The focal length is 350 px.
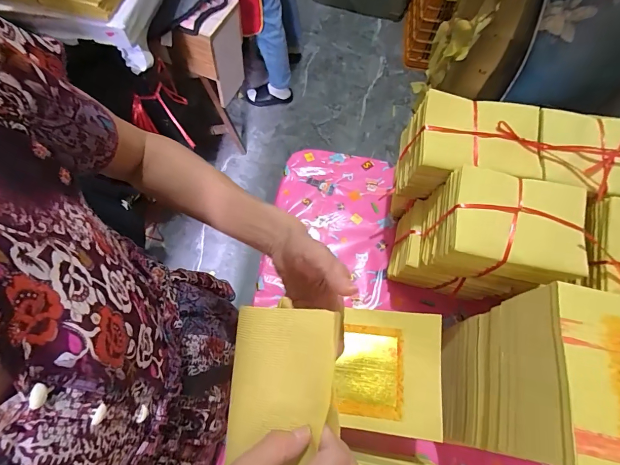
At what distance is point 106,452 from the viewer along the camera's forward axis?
244mm

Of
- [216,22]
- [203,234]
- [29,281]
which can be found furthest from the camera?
[203,234]

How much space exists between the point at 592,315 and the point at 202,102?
4.647 ft

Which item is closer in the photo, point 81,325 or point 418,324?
point 81,325

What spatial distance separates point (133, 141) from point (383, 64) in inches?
68.50

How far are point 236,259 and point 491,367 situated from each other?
1.202m

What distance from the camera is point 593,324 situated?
1.101 feet

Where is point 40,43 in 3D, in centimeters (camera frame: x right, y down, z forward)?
(-19.8, -13.9, 26.1)

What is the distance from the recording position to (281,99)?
168.9 centimetres

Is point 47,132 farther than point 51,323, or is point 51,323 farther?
point 47,132

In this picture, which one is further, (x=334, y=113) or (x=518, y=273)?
(x=334, y=113)

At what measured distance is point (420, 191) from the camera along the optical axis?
21.97 inches

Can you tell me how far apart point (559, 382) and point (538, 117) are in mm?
367

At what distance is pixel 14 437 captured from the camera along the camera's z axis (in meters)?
0.190

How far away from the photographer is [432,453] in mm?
561

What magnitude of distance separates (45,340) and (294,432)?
0.573 ft

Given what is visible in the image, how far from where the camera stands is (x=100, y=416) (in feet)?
0.763

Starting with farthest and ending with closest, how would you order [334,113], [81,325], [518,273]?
[334,113]
[518,273]
[81,325]

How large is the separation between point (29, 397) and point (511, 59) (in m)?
1.372

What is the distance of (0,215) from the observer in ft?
0.610

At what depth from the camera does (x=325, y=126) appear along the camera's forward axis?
165.5cm

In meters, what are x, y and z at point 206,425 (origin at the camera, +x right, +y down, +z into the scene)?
(-0.126, 0.234, 0.429)

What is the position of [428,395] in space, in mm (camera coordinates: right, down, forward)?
(156, 215, 466)
